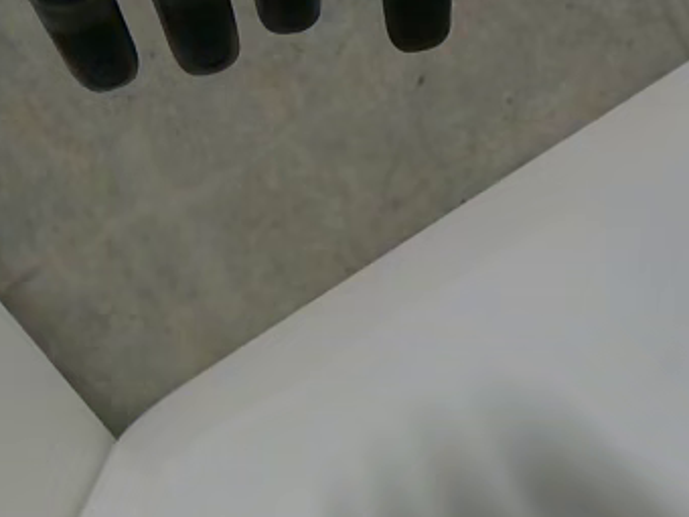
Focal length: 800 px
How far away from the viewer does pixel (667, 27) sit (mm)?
619
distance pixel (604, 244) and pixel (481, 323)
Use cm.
7.6
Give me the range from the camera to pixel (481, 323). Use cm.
41.0
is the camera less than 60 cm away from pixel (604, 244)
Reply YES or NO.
YES
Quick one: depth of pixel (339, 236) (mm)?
640
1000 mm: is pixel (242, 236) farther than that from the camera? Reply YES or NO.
NO
